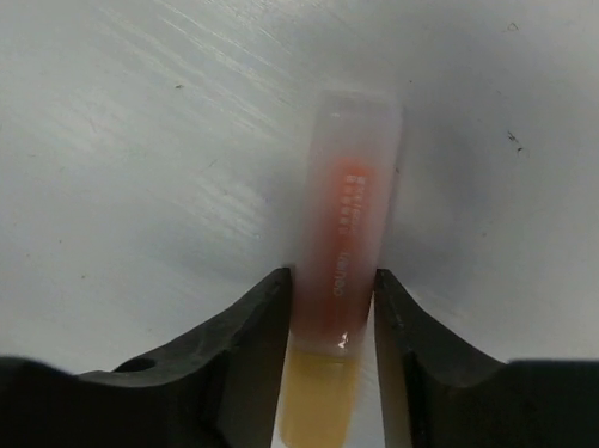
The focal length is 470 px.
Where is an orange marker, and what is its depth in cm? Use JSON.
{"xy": [355, 142], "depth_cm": 12.8}
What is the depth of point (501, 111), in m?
0.128
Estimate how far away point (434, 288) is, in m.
0.149
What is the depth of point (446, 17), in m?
0.119
